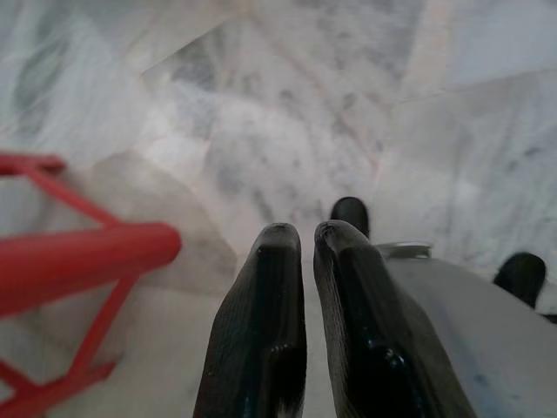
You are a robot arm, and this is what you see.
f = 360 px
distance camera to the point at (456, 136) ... 63 cm
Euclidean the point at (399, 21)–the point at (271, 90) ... 26 cm
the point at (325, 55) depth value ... 65 cm
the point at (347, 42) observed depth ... 64 cm
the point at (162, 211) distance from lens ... 69 cm
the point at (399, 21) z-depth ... 63 cm
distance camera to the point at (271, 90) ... 66 cm
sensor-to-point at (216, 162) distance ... 68 cm
